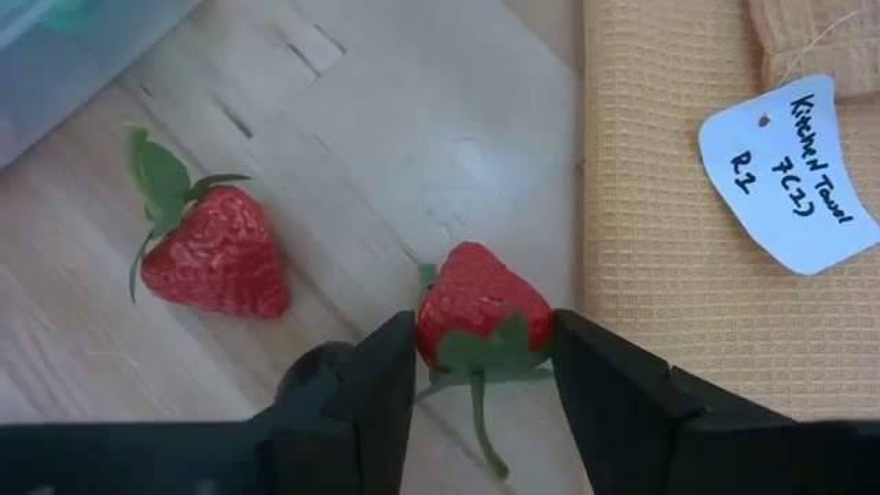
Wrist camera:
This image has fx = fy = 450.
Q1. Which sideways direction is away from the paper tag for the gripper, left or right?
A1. Left.

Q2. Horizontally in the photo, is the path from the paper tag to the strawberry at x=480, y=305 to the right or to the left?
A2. Left.

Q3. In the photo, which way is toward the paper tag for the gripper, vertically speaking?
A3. Up.

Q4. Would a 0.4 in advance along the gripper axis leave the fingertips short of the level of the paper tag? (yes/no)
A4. Yes.

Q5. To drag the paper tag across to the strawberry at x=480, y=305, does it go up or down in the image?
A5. Down.

